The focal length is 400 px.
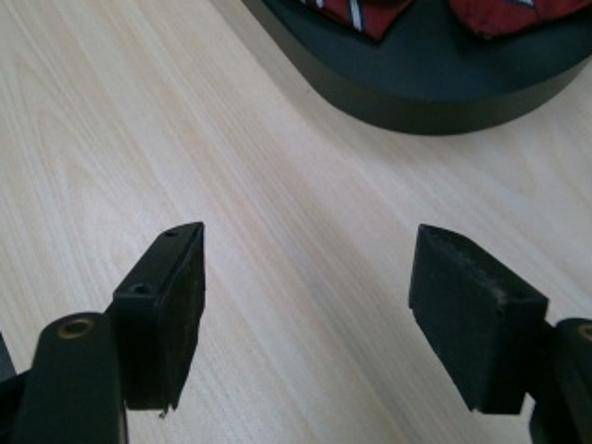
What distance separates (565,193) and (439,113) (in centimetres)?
6.3

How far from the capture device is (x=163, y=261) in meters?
0.08

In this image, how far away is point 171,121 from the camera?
0.676 ft

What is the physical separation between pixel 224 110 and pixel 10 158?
126 millimetres

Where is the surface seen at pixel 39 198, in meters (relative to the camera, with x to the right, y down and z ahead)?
(-0.136, -0.012, 0.205)

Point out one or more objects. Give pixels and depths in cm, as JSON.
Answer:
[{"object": "tray wall", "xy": [454, 102], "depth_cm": 15.7}]

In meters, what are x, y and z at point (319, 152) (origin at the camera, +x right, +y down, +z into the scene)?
(0.011, -0.033, 0.191)

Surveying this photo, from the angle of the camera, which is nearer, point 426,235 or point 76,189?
point 426,235

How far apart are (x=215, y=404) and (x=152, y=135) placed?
13.4 centimetres

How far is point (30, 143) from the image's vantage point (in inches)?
8.44

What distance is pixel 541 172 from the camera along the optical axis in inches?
6.96

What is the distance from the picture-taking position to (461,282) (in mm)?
82

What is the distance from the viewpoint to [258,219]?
0.612 ft

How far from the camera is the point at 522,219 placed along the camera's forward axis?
0.17 m

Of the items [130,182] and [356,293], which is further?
[130,182]

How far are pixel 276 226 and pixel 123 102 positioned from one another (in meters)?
0.11

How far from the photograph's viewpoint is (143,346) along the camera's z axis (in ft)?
0.23

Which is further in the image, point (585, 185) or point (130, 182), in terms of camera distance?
point (130, 182)
